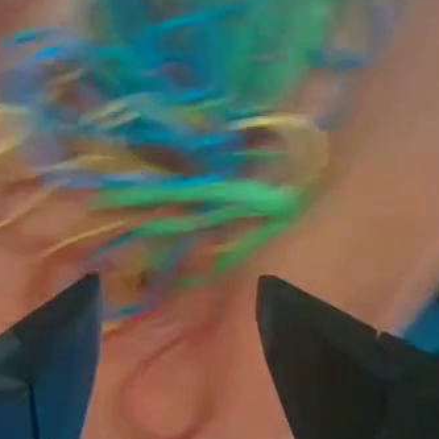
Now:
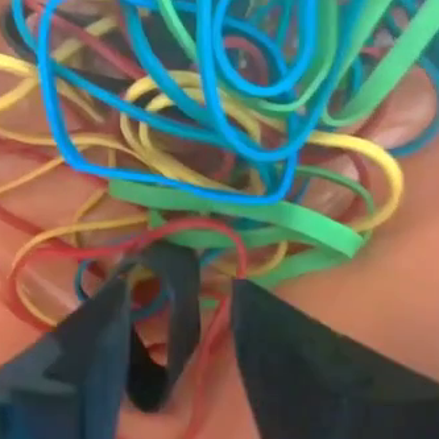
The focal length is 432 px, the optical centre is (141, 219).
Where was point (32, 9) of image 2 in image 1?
[14, 74]
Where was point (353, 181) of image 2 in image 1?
[275, 149]
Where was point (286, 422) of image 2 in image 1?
on the gripper
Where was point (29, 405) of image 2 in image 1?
on the gripper
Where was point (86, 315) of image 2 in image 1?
on the gripper
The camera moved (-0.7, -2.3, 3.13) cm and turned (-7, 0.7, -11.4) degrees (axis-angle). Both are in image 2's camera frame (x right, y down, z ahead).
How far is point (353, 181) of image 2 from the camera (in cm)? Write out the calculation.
Same point in image 1: (275, 149)
Lens distortion: small
Corrected for the turn = (275, 149) rotated by (7, -0.7, 11.4) degrees = (289, 123)
Shift in x = 289 - 353 = -64 px
Pixels from centre = 289 - 141 = 148 px
Depth = (focal length * move right - pixels from centre * move ahead) / shift = (432 * (-0.7) - 148 * 3.13) / (-64) = (-302.4 - 463.24) / (-64) = -765.64 / (-64) = 12.0 cm
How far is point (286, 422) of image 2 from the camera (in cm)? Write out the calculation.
Same point in image 1: it moves with the camera, so can't triangulate
Depth ≈ 6.8 cm
